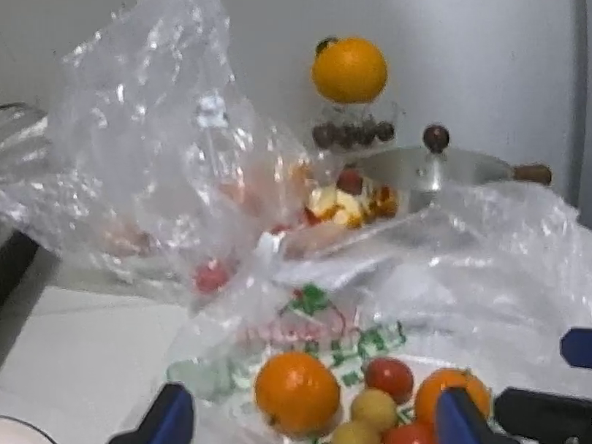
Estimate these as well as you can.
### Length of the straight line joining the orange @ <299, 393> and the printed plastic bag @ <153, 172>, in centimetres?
around 22.2 centimetres

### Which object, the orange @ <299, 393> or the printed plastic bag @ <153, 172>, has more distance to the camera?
the printed plastic bag

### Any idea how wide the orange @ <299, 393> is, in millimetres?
around 45 millimetres

